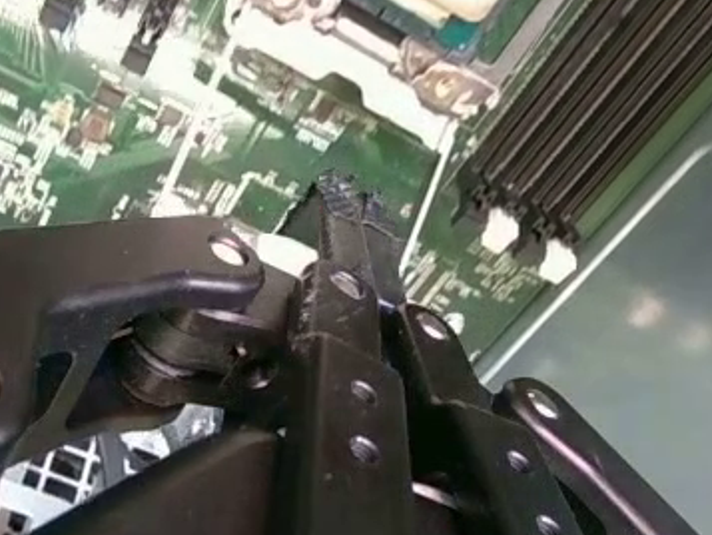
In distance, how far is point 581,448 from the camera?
0.376ft

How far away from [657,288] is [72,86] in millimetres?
160

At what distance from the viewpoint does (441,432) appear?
0.10 metres

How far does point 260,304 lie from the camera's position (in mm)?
117

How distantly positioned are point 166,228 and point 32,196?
125 millimetres

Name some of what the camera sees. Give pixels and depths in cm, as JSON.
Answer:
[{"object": "cpu cover", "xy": [533, 16], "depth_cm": 19.9}]

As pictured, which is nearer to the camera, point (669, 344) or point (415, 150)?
point (669, 344)

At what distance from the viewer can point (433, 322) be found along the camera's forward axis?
0.14 meters

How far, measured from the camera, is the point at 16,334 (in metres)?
0.08

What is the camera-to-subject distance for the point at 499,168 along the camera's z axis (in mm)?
221

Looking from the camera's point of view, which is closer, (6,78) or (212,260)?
(212,260)

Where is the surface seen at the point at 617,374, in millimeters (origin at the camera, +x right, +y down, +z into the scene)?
(67, 28, 210)

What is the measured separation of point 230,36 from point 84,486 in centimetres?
12.2

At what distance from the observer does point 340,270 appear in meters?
0.13

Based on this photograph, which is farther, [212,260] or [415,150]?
[415,150]

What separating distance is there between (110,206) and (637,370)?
0.15 m

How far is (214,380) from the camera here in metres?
0.11

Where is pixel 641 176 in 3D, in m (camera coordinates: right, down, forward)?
(0.078, -0.025, 0.227)
